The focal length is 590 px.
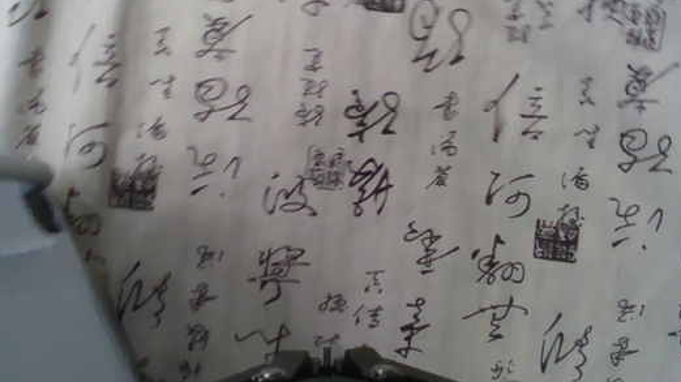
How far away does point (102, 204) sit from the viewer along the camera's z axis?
423 millimetres

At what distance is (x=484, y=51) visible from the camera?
0.429 metres

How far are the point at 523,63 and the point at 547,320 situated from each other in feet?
0.615

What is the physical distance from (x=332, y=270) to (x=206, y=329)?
10.0 centimetres

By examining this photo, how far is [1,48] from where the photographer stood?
0.423m

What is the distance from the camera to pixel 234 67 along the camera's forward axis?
428mm

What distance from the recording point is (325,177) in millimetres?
429

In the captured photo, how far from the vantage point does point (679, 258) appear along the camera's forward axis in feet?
1.413

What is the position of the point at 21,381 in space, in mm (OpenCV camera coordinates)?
(-160, 96, 296)

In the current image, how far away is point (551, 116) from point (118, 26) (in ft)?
1.046

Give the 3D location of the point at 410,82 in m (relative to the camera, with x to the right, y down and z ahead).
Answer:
(0.051, -0.079, 0.429)

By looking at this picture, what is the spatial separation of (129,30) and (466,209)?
275mm

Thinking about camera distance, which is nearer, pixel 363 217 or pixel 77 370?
pixel 77 370

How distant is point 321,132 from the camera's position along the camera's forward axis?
42.9 centimetres

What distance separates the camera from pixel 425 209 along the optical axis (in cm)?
42.9

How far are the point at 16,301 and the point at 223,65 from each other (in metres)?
0.210

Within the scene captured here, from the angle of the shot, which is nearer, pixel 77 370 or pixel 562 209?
pixel 77 370

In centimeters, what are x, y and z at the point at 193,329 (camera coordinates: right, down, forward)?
(-10.7, 10.0, 42.8)

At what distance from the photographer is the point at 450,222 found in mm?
429

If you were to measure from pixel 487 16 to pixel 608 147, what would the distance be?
13.0 cm
